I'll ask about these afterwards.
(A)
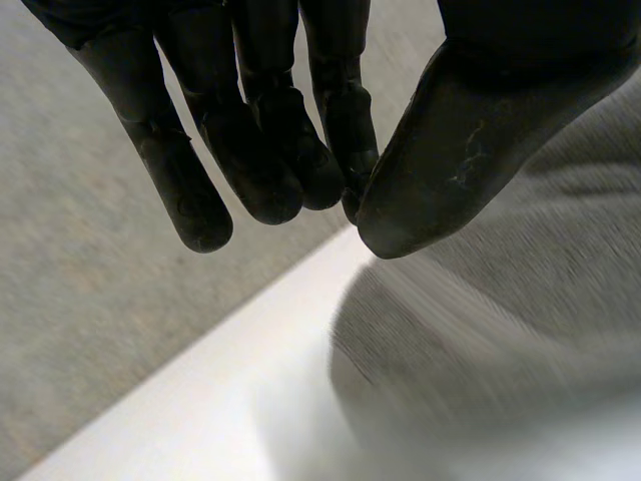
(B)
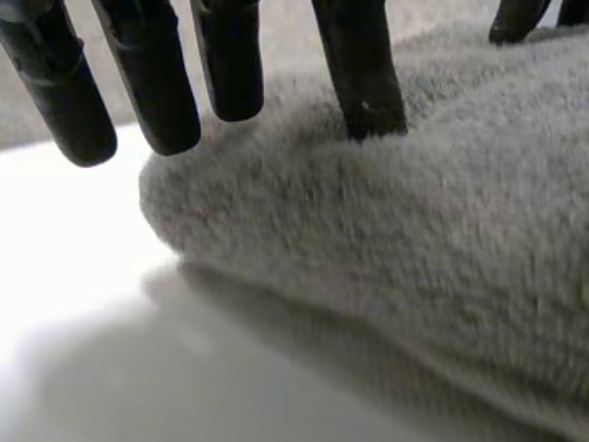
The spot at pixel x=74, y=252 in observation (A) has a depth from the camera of forty-six centimetres.
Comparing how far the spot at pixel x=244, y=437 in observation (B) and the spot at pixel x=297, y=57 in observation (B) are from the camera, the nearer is the spot at pixel x=244, y=437 in observation (B).
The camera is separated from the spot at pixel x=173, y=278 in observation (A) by fifty centimetres.
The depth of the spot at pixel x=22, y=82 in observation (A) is forty-three centimetres.
